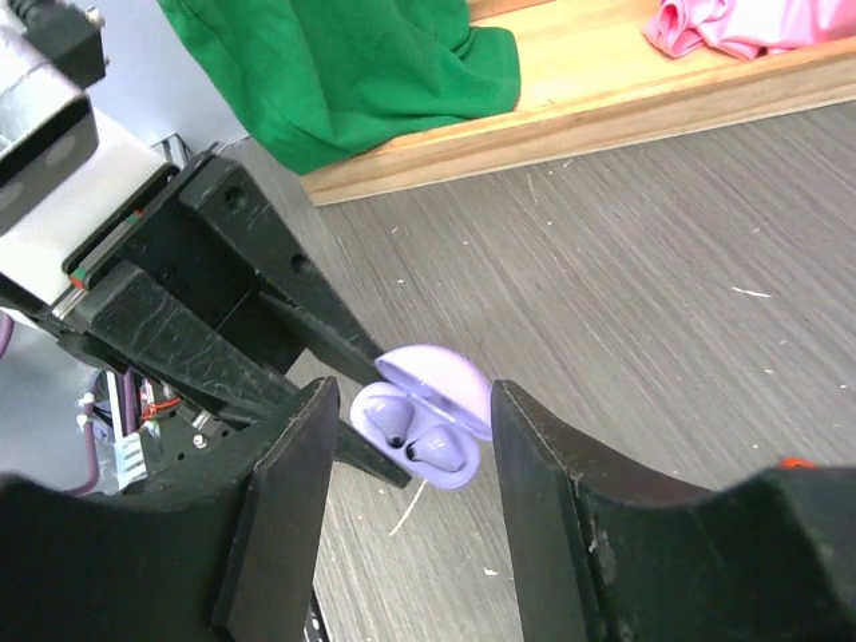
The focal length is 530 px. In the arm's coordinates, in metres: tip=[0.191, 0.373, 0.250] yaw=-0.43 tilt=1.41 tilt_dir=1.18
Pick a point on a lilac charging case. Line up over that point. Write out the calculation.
Lilac charging case: at (435, 388)
Spot straight below the gripper: (435, 427)
Gap right in the image: about 0.003 m
Gap up in the image: about 0.008 m
Image right, in the arm's axes = (cos(yaw), sin(yaw)) = (cos(-0.43), sin(-0.43)) = (0.909, -0.417)
Image up, in the arm's axes = (-sin(yaw), cos(yaw)) = (0.417, 0.909)
Move = gap right * image right + gap up * image up = 0.003 * (0.909, -0.417) + 0.008 * (0.417, 0.909) = (0.006, 0.006) m
New position = tip + move = (0.191, 0.373) + (0.006, 0.006) = (0.197, 0.379) m
Distance to move = sqrt(0.006^2 + 0.006^2) = 0.008 m
Lined up already (within 0.02 m)? 0.008 < 0.02, so yes
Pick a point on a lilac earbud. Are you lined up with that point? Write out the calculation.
Lilac earbud: at (388, 413)
Spot straight below the gripper: (435, 427)
Gap right in the image: about -0.016 m
Gap up in the image: about 0.007 m
Image right, in the arm's axes = (cos(yaw), sin(yaw)) = (cos(-0.43), sin(-0.43)) = (0.909, -0.417)
Image up, in the arm's axes = (-sin(yaw), cos(yaw)) = (0.417, 0.909)
Move = gap right * image right + gap up * image up = -0.016 * (0.909, -0.417) + 0.007 * (0.417, 0.909) = (-0.012, 0.013) m
New position = tip + move = (0.191, 0.373) + (-0.012, 0.013) = (0.179, 0.386) m
Distance to move = sqrt((-0.012)^2 + 0.013^2) = 0.018 m
Lined up (within 0.02 m)? 0.018 < 0.02, so yes
